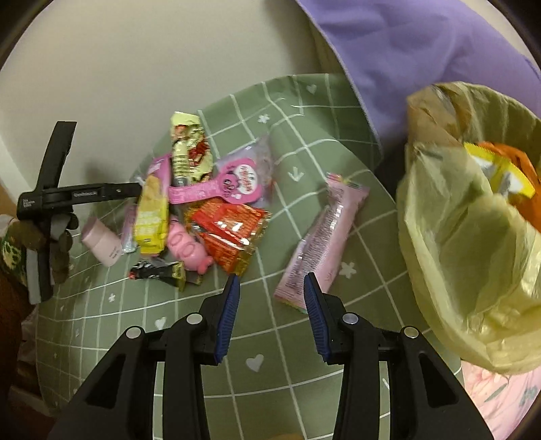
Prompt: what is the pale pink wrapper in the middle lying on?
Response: it's lying on the green patterned cloth.

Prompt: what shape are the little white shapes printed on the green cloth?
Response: some are hearts and others look like little leaves.

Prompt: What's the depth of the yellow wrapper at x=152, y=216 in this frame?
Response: 0.210 m.

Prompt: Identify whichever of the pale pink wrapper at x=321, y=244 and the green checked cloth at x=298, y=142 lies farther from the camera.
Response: The green checked cloth.

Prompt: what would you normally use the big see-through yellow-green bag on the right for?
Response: it's normally used for holding and carrying things.

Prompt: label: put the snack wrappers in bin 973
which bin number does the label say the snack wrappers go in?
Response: bin 973

